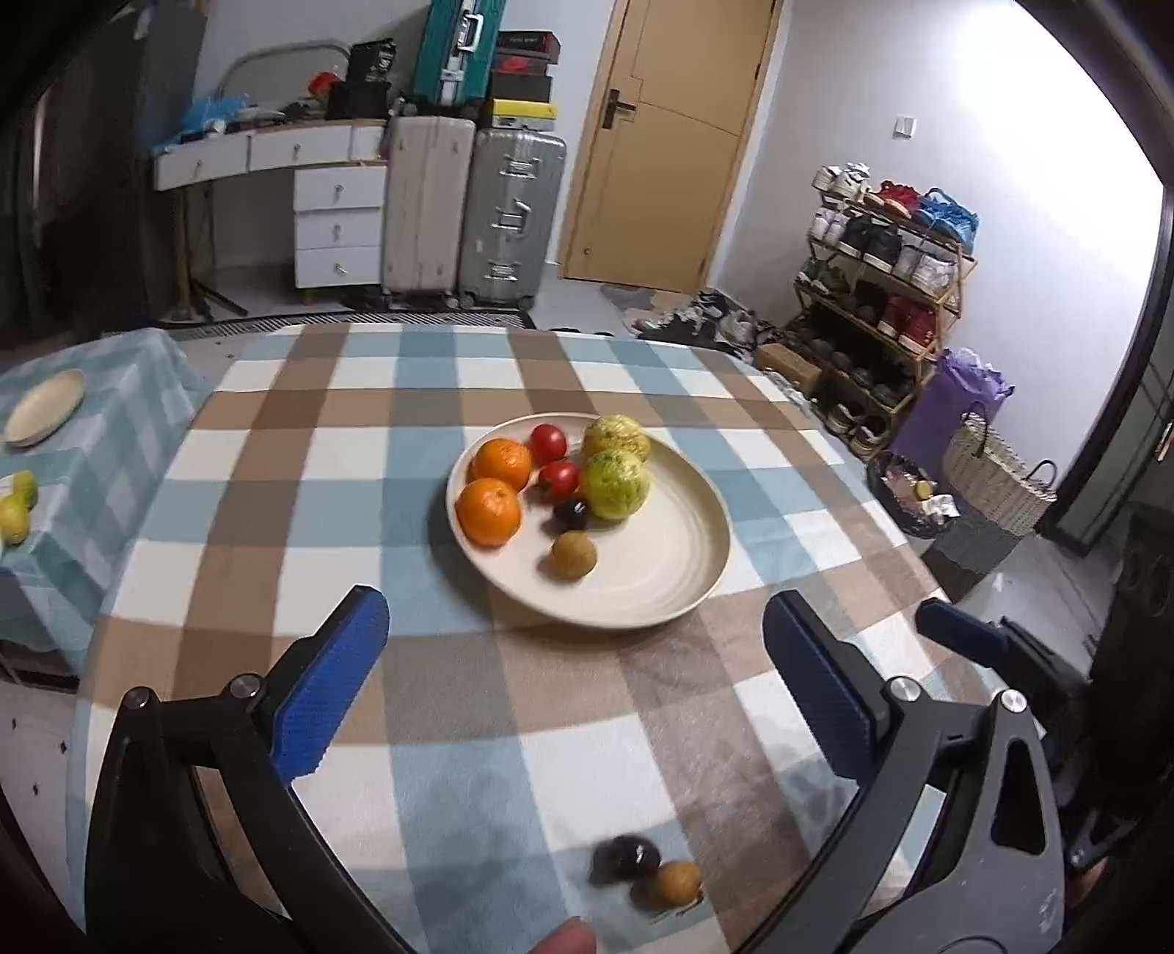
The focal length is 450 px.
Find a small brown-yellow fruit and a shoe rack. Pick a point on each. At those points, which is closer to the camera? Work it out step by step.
Small brown-yellow fruit: pixel (572, 555), depth: about 26.7 cm
Shoe rack: pixel (947, 306), depth: about 111.0 cm
Depths: 26.7 < 111.0
Closer: small brown-yellow fruit
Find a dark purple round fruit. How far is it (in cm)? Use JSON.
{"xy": [572, 511], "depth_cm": 29.6}
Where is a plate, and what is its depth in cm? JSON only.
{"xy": [662, 558], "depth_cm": 30.8}
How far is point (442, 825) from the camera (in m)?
0.150
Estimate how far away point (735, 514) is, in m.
0.368
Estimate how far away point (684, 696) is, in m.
0.230
